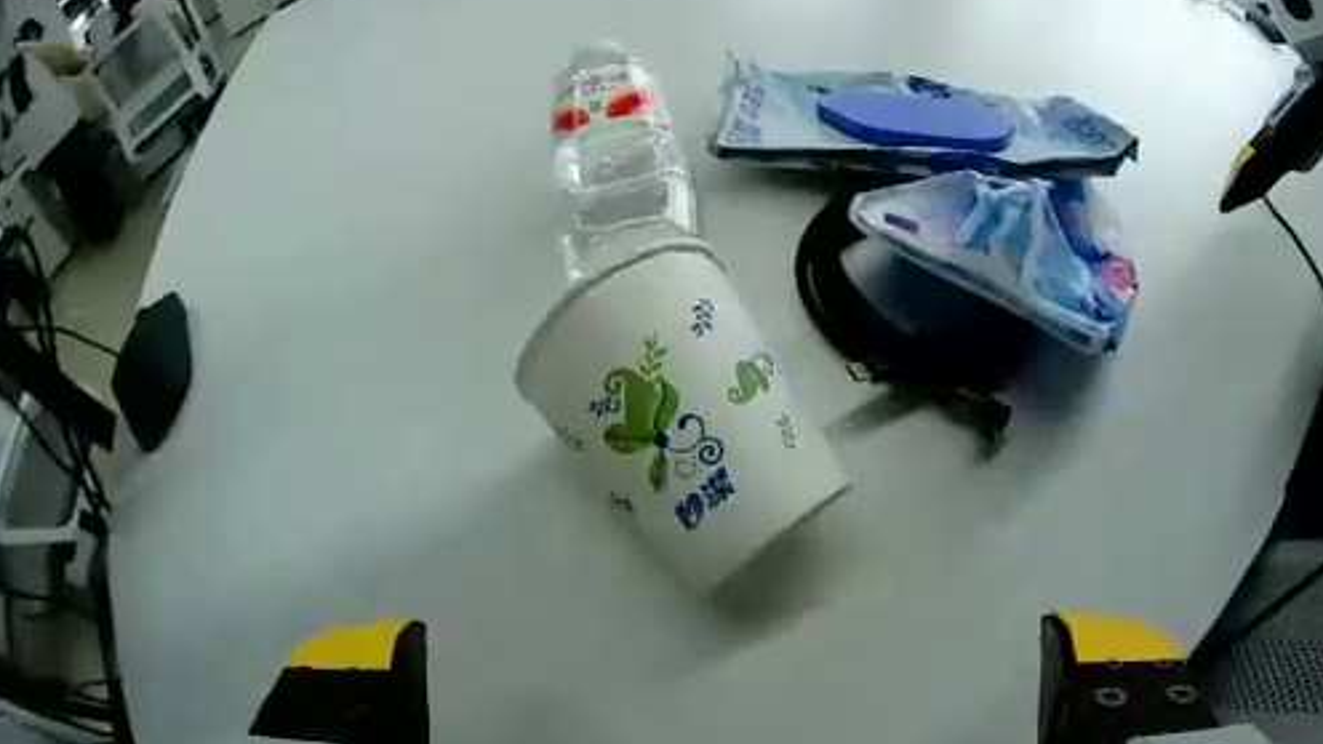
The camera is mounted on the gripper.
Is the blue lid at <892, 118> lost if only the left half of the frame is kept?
yes
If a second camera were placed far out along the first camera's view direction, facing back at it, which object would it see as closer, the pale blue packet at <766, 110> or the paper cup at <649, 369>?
the pale blue packet
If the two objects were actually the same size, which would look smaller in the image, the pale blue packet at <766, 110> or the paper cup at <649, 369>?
the pale blue packet
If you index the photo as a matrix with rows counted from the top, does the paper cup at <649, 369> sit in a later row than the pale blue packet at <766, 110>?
yes
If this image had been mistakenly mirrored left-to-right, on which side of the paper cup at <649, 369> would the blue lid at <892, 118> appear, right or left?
left
